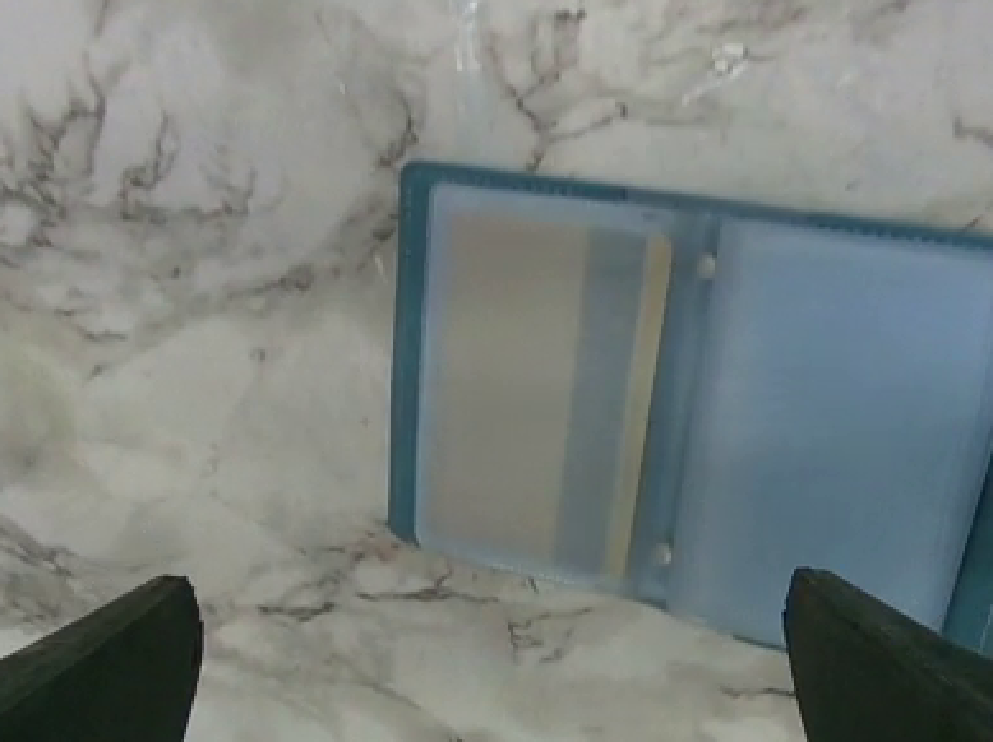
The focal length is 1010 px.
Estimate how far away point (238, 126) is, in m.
0.27
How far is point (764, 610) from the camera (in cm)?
23.9
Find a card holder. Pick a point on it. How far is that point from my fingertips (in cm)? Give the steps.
Where the fingertips would meet: pixel (488, 600), depth ≈ 14.9 cm
Card holder: pixel (672, 399), depth ≈ 23.3 cm
Forward = object depth - fingertip depth = 23.3 - 14.9 = 8.4 cm
Right of the fingertips ≈ 3.9 cm
Down from the fingertips ≈ -3.5 cm
Straight-line distance = √(forward² + right² + down²) = √(8.4² + 3.9² + (-3.5)²) = 9.9 cm
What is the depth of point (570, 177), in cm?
23.7
